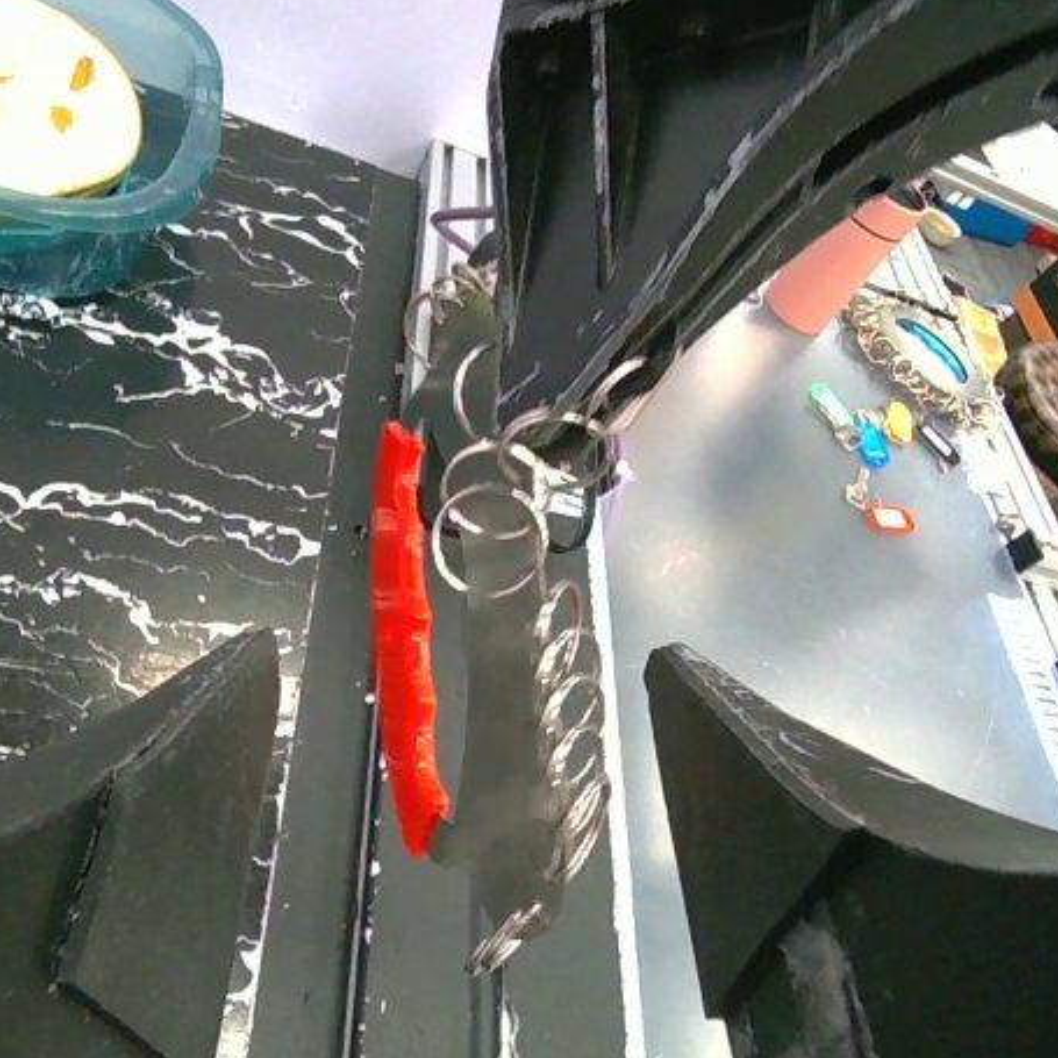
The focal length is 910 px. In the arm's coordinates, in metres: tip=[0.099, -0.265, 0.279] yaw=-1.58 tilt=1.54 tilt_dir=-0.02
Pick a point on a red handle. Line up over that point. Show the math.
Red handle: pixel (412, 770)
Spot straight below the gripper: (226, 1005)
Offset right in the picture ≈ 0.015 m
Offset up in the picture ≈ 0.019 m
Picture right, in the arm's axes = (cos(yaw), sin(yaw)) = (cos(-1.58), sin(-1.58)) = (-0.009, -1.000)
Picture up, in the arm's axes = (-sin(yaw), cos(yaw)) = (1.000, -0.009)
Move = offset right * picture right + offset up * picture up = 0.015 * (-0.009, -1.000) + 0.019 * (1.000, -0.009) = (0.019, -0.015) m
Target = tip + move = (0.099, -0.265) + (0.019, -0.015) = (0.118, -0.280) m
Length of the move = sqrt(0.019^2 + (-0.015)^2) = 0.024 m
Lined up already (within 0.02 m)? 0.024 >= 0.02, so no
